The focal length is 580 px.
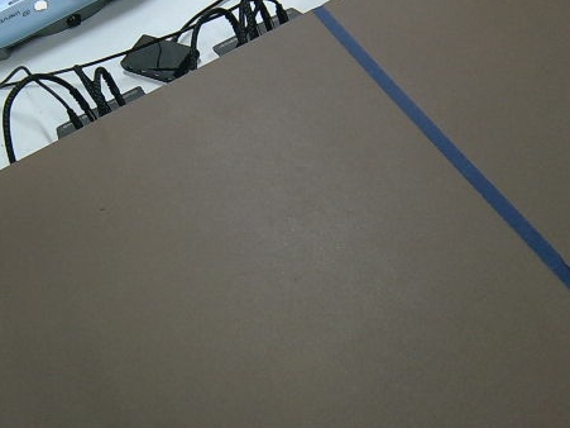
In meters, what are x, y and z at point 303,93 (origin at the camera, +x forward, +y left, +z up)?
(0.423, -0.013, 0.086)

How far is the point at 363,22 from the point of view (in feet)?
1.481

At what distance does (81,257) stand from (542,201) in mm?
286

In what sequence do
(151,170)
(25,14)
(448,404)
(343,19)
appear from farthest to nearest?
(25,14), (343,19), (151,170), (448,404)

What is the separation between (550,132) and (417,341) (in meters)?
0.163

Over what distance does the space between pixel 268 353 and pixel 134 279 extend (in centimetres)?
9.9

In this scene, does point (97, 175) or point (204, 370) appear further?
point (97, 175)

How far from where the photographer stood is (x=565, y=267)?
330 millimetres

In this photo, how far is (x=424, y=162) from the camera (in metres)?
0.378

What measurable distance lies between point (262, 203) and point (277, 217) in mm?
15

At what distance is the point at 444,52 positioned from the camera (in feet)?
1.394

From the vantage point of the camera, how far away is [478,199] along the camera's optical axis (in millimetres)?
359

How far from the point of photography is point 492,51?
16.51 inches

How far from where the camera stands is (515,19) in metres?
0.432

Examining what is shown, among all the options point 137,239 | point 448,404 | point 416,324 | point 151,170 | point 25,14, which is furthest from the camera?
point 25,14

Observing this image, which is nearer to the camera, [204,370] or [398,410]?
[398,410]

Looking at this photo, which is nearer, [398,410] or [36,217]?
[398,410]

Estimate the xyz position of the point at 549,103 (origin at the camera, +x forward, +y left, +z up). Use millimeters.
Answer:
(389, -169, 71)

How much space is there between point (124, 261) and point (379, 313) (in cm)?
16.2

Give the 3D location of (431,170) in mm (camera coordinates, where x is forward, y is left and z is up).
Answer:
(374, -92, 27)

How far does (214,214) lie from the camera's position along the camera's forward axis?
378 mm

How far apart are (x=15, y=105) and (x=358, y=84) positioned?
15.47 inches

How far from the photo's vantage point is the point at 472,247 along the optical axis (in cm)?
34.4
